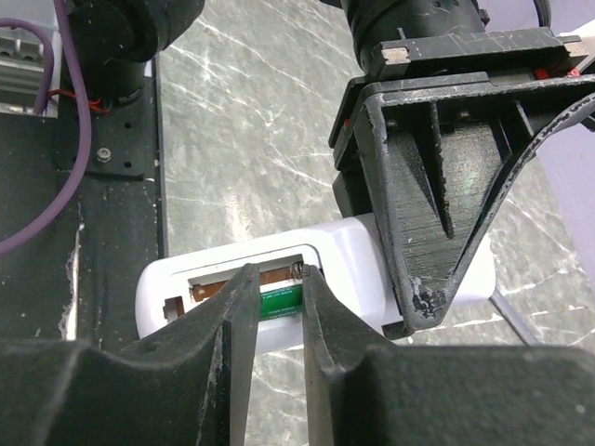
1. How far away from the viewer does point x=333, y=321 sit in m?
0.089 m
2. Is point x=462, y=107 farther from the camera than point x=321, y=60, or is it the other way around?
Point x=321, y=60
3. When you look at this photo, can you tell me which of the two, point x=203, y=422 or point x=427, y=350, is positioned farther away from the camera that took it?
Point x=203, y=422
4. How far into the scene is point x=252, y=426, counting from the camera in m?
0.325 m
